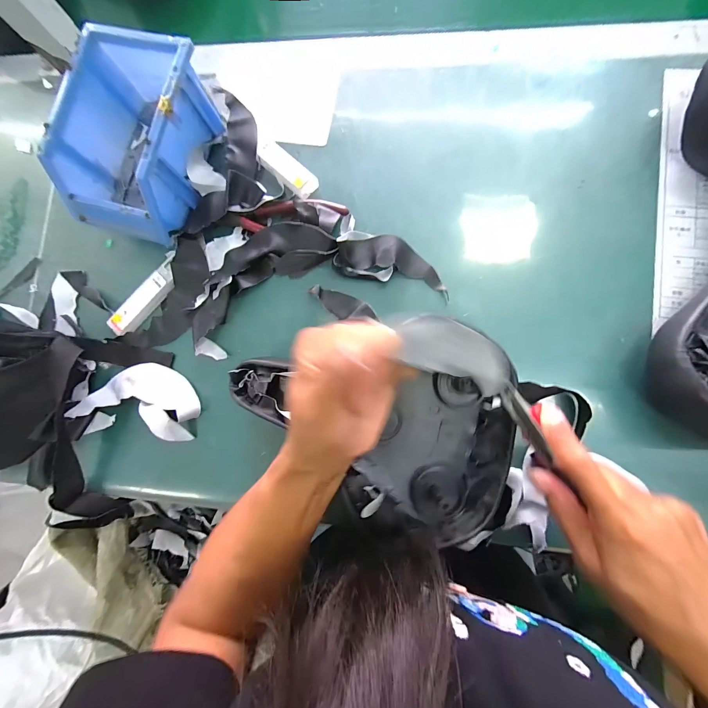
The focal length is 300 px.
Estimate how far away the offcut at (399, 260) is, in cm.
30.4
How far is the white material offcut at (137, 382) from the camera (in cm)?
31.3
